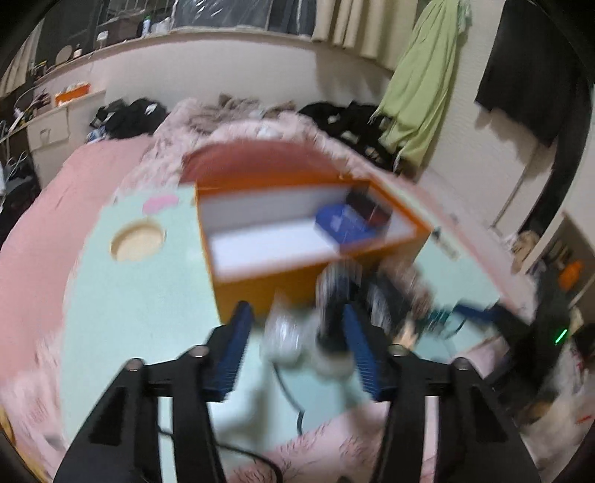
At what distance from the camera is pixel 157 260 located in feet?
0.686

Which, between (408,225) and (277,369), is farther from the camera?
(408,225)

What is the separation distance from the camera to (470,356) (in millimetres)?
176

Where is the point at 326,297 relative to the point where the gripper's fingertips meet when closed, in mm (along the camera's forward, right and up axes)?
(11, 19, 5)

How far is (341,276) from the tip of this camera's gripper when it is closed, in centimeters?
3.6

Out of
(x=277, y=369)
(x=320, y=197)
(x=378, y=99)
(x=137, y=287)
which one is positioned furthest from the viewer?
(x=378, y=99)

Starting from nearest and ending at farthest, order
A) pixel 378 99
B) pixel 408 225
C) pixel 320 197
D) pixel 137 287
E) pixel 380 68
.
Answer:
1. pixel 137 287
2. pixel 408 225
3. pixel 320 197
4. pixel 380 68
5. pixel 378 99

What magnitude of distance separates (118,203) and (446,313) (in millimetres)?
446

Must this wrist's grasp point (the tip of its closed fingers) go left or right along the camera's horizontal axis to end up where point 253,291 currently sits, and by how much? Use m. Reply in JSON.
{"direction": "left", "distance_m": 0.027}

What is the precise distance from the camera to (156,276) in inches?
7.66

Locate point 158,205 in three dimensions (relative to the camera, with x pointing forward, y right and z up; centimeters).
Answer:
(27.3, -19.1, 6.2)

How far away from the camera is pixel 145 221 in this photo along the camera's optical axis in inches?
9.60

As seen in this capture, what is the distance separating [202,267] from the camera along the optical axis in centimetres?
21.6

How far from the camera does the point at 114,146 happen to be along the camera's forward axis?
0.750 metres

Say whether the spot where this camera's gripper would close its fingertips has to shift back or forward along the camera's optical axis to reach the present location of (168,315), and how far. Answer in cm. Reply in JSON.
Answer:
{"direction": "forward", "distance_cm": 3.9}

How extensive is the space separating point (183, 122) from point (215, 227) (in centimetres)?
95.1

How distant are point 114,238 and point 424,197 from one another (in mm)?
1105

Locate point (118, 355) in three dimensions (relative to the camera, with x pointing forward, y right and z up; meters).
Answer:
(0.129, -0.144, -0.085)

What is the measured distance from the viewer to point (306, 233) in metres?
0.274

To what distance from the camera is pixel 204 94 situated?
3.304ft

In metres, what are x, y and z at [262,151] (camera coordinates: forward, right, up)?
(0.395, -0.064, 0.182)

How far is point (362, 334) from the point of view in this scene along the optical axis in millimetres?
88

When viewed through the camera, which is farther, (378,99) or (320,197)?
(378,99)

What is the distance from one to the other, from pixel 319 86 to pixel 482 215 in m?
1.132

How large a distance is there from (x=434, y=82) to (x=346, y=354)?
1167 millimetres

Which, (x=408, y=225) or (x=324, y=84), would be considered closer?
(x=408, y=225)

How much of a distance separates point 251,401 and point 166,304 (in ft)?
0.361
